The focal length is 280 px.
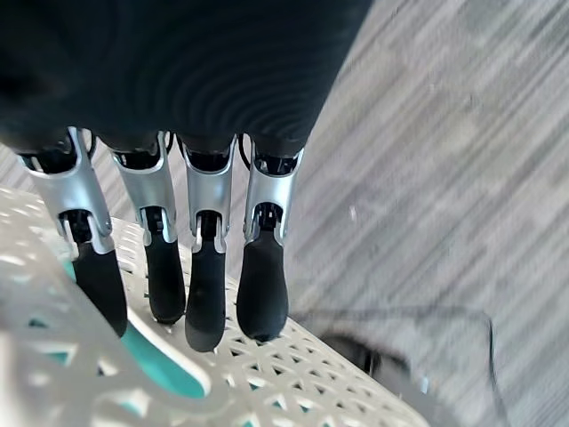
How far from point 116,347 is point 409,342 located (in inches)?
25.31

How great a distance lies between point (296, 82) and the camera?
59 millimetres

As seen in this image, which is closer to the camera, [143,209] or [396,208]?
[143,209]

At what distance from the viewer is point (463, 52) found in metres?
0.587

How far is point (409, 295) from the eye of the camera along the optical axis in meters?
0.605

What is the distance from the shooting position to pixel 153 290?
0.140 metres

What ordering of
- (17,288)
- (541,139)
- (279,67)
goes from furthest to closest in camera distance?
(541,139) → (17,288) → (279,67)

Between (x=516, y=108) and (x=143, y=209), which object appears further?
(x=516, y=108)

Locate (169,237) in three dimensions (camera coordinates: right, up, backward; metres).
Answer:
(-0.050, -0.005, -0.137)

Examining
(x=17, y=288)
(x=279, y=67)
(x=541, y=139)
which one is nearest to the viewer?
(x=279, y=67)

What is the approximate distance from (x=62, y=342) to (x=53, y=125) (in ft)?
0.231

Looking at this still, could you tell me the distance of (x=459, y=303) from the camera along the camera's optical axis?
58.4 centimetres

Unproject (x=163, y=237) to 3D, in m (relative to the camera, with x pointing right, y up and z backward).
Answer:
(-0.052, -0.005, -0.137)

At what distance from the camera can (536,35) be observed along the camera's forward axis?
0.538 metres

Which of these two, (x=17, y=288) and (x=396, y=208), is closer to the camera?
(x=17, y=288)

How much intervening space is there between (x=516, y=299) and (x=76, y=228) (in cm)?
74.2

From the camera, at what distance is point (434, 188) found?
597 mm

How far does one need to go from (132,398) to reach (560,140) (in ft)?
2.591

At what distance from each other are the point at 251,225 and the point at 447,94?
2.236ft

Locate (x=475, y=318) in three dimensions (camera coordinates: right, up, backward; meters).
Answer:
(0.419, -0.189, -0.578)

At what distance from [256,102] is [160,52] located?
0.021 m

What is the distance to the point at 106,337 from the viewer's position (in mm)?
103

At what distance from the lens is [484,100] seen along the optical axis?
580 mm
